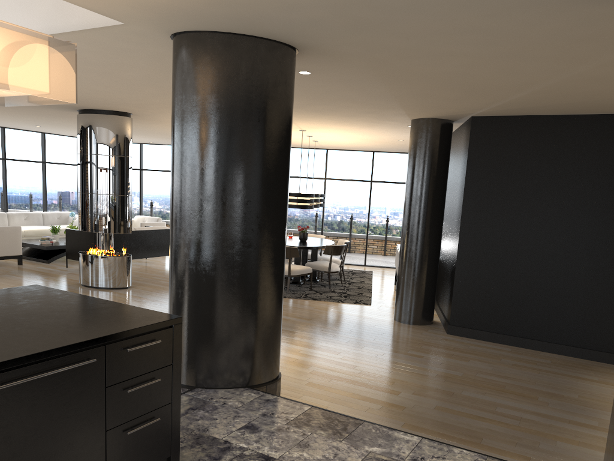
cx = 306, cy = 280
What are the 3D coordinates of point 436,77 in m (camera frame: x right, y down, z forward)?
(1.11, -1.73, 4.51)

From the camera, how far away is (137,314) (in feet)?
8.61

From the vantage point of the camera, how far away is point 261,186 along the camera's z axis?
12.5 ft

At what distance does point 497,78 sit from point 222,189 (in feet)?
8.23

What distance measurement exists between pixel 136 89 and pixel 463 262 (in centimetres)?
441

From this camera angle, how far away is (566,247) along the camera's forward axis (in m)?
6.07

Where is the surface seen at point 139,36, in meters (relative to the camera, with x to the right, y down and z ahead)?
(-1.20, -1.75, 3.78)

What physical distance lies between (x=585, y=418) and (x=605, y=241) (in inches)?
93.8

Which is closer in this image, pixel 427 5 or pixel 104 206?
pixel 427 5

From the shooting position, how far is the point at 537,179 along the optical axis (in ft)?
20.2

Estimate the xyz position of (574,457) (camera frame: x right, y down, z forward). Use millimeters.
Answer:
(1871, 1231, 3699)

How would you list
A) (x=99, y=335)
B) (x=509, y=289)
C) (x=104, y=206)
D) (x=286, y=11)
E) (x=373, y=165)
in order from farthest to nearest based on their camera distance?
(x=373, y=165)
(x=104, y=206)
(x=509, y=289)
(x=286, y=11)
(x=99, y=335)

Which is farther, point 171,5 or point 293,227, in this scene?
point 293,227

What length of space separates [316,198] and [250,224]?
7046mm

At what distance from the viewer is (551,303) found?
622 centimetres

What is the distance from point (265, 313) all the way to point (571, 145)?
13.7ft

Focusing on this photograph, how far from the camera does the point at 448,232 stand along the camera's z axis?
7626mm

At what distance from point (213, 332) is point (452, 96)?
3.38 metres

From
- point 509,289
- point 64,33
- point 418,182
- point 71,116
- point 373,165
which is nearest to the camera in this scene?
point 64,33

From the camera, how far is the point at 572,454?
3742 mm

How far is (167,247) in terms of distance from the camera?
11.3 m

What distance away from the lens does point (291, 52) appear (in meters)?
3.81

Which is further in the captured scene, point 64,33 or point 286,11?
point 64,33
